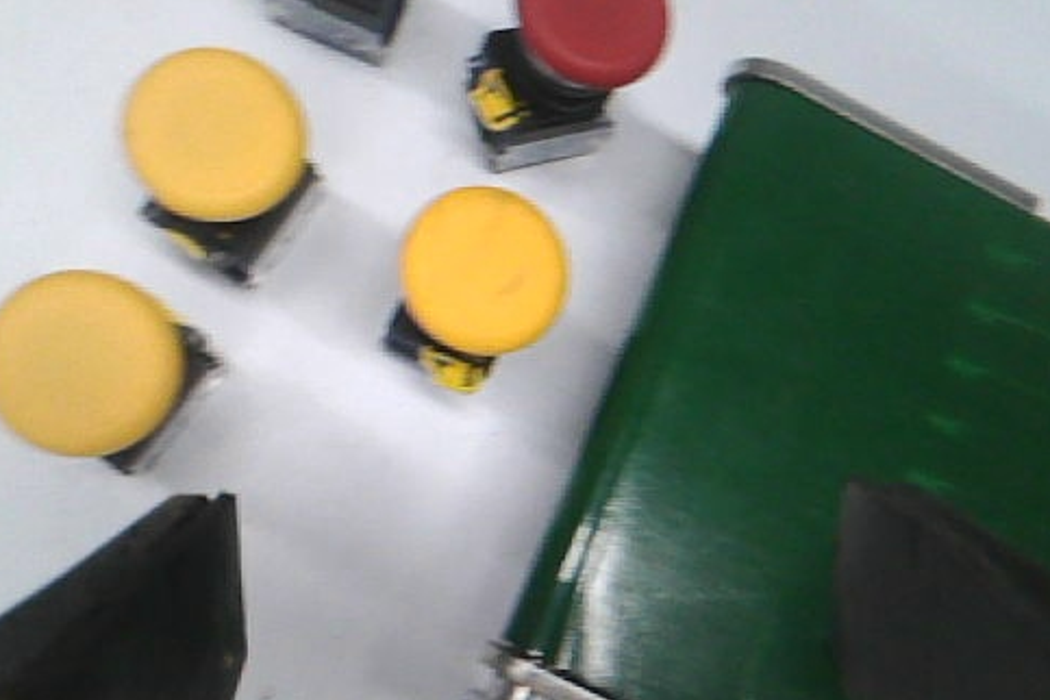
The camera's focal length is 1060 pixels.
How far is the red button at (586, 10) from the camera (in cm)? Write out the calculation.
Physical size ≈ 3.5 cm
Edge pixels: (518, 10), (666, 10)
Size in the image = 666 - 518 = 148 px
Depth = focal length · physical size / size in the image = 1060 · 3.5 / 148 = 25.1 cm
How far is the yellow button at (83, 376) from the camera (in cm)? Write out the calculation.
Physical size ≈ 3.7 cm
Edge pixels: (83, 272), (83, 455)
Size in the image = 455 - 272 = 183 px
Depth = focal length · physical size / size in the image = 1060 · 3.7 / 183 = 21.4 cm
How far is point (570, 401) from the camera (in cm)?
30.8
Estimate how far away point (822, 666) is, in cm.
24.1
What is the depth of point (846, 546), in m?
0.121
